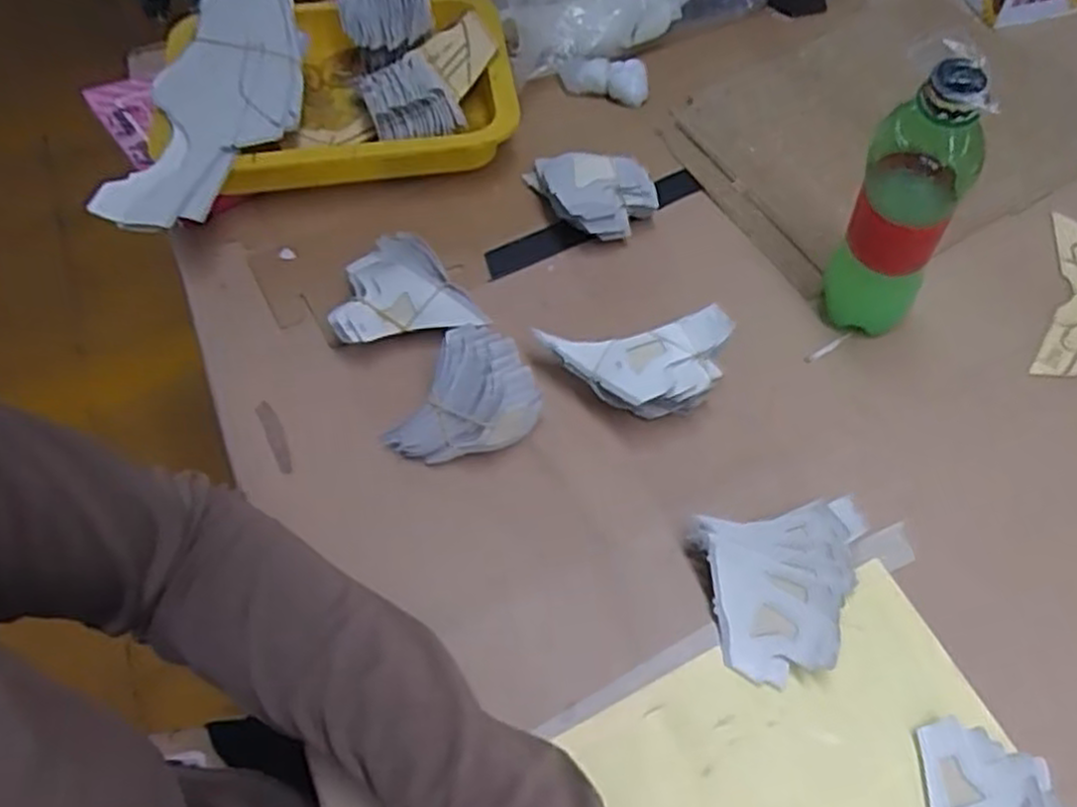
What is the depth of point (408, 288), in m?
0.505
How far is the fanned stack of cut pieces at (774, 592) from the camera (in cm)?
43.4
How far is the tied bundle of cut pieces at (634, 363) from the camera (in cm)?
49.9
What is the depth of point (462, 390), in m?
0.450
